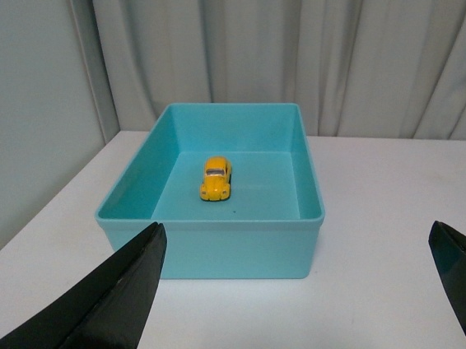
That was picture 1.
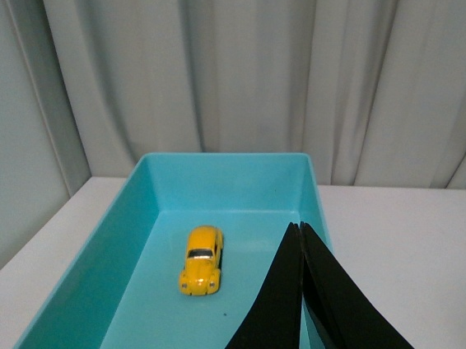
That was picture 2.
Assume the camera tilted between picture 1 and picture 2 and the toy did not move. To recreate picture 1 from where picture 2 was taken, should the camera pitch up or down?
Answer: Down
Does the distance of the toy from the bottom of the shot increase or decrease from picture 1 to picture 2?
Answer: Decrease
